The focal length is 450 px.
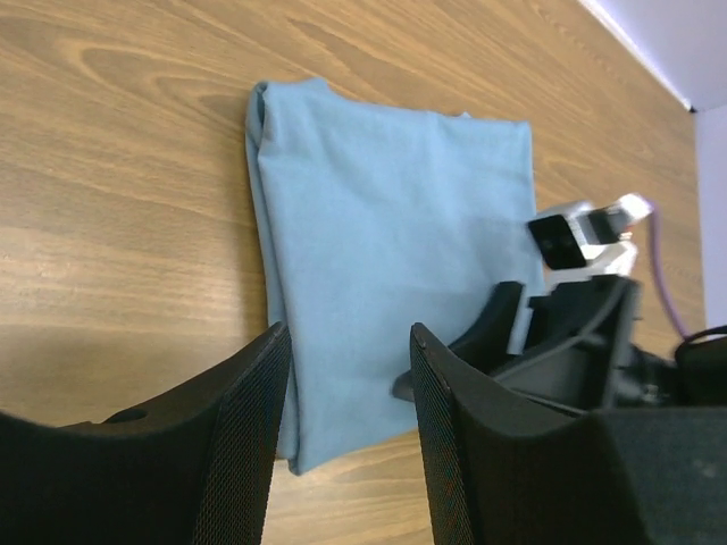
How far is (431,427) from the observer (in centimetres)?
10.5

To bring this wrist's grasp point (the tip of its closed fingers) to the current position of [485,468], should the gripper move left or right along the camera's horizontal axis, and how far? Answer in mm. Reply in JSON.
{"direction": "right", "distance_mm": 22}

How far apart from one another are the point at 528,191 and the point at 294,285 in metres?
0.253

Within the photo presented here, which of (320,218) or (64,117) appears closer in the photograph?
(64,117)

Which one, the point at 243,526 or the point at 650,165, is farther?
the point at 650,165

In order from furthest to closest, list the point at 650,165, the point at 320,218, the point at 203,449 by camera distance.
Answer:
the point at 650,165, the point at 320,218, the point at 203,449

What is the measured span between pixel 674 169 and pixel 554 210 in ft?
1.682

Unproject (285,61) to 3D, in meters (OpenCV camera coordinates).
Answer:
(-0.051, -0.137, 0.281)

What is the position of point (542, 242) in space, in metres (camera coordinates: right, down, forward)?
(0.123, -0.025, 0.311)

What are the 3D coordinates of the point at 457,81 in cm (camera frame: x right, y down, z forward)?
(7.8, -16.9, 38.0)

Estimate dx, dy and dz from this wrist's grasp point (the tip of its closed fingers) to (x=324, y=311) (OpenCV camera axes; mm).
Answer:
(-19, 1, 118)

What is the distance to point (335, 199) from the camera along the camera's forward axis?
0.937ft

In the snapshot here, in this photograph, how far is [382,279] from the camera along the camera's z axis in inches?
11.95

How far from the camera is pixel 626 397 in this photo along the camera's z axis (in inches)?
9.76

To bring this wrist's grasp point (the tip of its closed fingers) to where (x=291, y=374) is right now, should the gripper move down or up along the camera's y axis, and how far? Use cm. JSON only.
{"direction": "down", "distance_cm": 3.5}

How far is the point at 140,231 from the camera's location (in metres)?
0.222

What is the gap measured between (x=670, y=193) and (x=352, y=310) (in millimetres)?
605

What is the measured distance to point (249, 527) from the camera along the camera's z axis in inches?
3.93

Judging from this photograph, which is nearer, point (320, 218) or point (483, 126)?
point (320, 218)

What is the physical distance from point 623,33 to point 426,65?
426mm

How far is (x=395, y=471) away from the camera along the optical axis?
0.302m

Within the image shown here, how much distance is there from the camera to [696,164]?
734 millimetres

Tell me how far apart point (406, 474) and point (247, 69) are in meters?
0.282

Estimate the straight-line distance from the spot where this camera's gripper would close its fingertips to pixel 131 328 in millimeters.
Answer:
127

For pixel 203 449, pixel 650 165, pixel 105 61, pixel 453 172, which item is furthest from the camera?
pixel 650 165

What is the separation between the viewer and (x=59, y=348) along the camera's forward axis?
0.197 m

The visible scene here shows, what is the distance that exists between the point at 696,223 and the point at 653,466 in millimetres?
852
